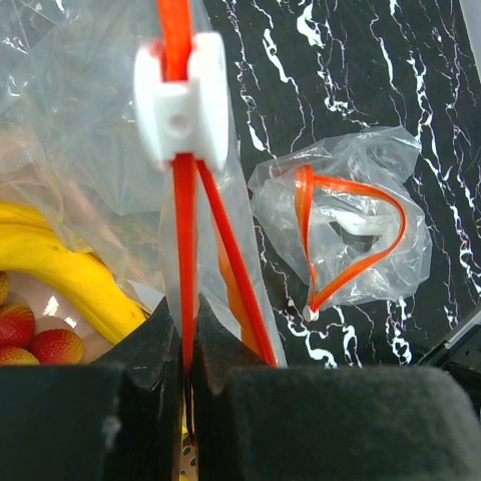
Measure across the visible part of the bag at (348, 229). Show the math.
Actual span ≈ 16.8 cm
Edges: (327, 140), (366, 300)
Apparent span = √((366 - 327)² + (300 - 140)²) = 165 px
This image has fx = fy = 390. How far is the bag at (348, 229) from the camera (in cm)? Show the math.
Distance = focal length × actual span / apparent span = 390 × 16.8 / 165 = 39.7 cm
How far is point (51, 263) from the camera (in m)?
0.237
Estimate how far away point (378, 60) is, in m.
0.429
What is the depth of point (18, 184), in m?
0.217
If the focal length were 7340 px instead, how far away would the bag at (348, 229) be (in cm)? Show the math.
Distance = focal length × actual span / apparent span = 7340 × 16.8 / 165 = 747.3 cm
